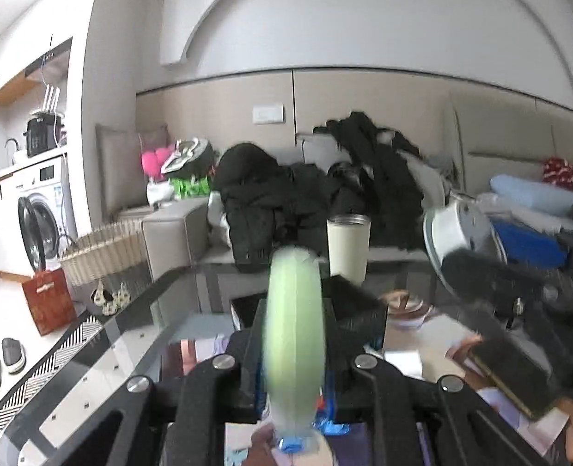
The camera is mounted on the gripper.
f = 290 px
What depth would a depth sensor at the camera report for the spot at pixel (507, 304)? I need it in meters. 0.08
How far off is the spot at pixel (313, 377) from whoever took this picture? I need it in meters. 0.08
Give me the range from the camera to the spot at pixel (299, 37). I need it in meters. 1.37
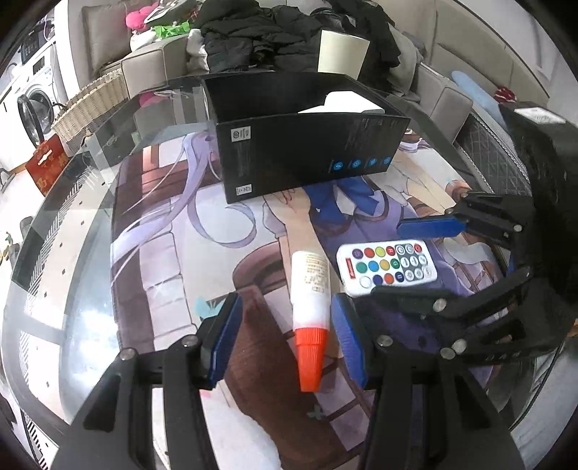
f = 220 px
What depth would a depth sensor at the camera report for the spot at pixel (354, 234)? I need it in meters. 0.17
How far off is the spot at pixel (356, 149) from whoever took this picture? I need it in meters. 0.17
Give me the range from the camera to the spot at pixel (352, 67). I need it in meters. 0.28
